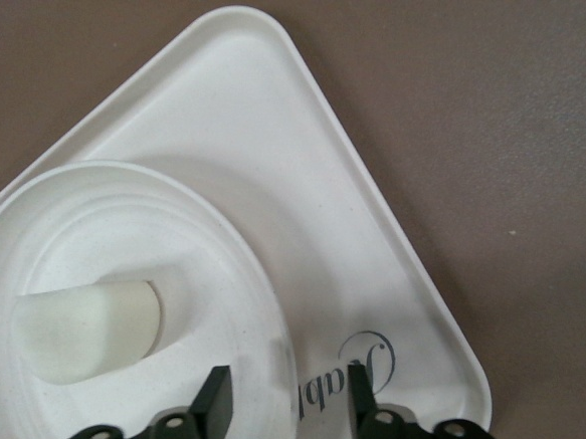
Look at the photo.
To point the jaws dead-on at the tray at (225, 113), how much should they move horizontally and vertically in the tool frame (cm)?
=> 3.0cm to the left, 11.7cm up
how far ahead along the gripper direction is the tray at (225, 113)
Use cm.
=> 3.1cm
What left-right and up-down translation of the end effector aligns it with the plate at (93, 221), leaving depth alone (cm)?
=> 10.0cm to the left, 6.6cm up
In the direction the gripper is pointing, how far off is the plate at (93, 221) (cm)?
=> 3.9cm
